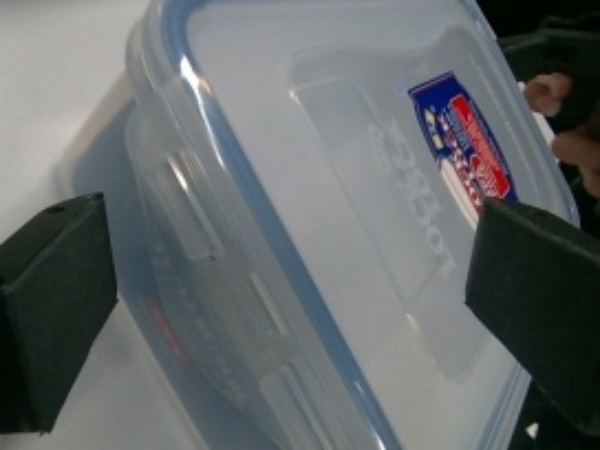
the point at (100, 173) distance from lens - 136mm
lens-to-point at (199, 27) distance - 91mm
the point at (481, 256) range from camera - 104mm
